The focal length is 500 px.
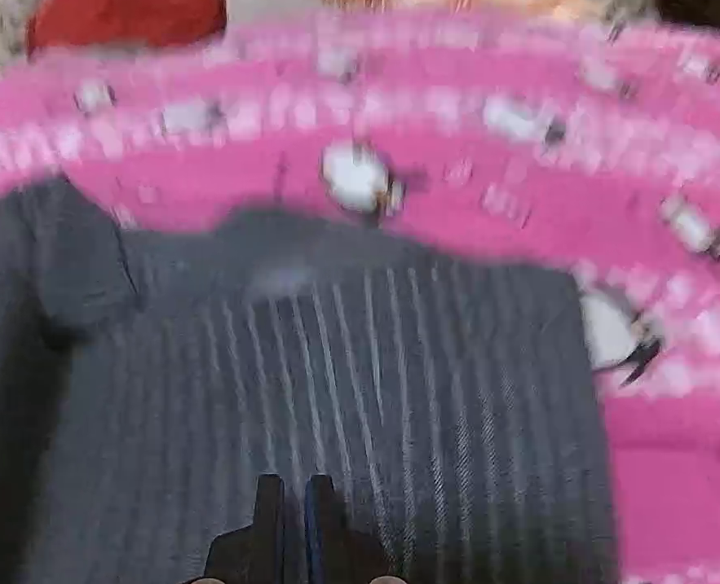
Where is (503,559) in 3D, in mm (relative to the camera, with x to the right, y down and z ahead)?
(36, 61, 103)

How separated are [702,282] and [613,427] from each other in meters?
0.104

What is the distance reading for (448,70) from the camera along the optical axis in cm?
30.8

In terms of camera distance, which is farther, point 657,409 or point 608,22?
point 608,22

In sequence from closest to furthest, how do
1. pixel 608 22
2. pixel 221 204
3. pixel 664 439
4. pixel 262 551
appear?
pixel 262 551 < pixel 664 439 < pixel 221 204 < pixel 608 22

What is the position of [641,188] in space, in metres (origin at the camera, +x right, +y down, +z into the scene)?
(0.156, -0.061, 0.244)

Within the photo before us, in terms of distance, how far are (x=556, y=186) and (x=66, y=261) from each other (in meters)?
0.236

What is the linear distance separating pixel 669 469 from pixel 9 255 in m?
0.296

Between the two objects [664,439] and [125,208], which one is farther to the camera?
[125,208]

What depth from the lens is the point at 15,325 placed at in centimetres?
16.8

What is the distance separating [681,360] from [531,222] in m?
0.091

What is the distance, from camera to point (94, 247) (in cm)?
21.1

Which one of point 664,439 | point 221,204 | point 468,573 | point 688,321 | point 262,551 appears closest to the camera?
point 262,551

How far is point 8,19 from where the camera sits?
0.763m

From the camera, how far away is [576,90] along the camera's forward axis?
0.972ft

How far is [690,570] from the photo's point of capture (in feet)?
0.433

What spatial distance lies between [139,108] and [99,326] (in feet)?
0.585

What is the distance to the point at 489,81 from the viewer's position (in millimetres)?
298

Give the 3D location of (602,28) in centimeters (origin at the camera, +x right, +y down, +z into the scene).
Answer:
(28.0, -30.1, 46.2)

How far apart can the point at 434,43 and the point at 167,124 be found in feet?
0.671

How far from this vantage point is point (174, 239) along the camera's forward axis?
0.706ft

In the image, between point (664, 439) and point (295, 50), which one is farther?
point (295, 50)

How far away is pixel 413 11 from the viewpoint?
436 mm
